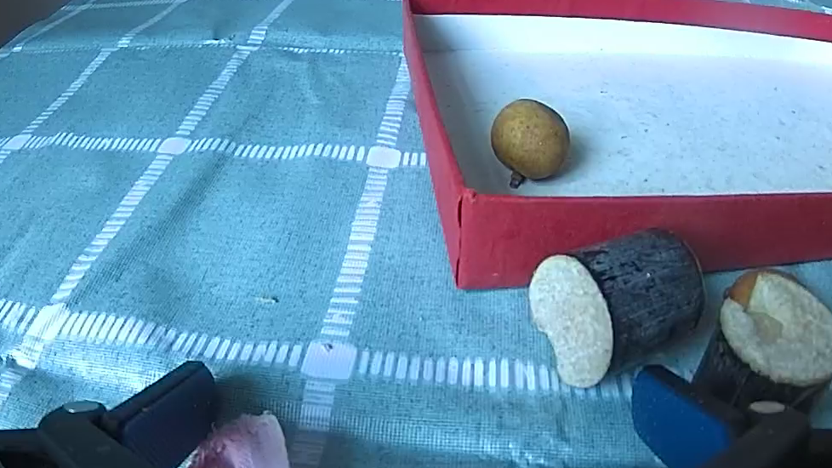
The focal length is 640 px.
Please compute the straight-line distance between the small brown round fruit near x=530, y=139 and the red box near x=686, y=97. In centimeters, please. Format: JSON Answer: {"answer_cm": 12.2}
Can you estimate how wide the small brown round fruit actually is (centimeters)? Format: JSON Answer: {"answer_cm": 2.7}
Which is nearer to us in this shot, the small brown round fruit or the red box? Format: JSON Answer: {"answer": "small brown round fruit"}
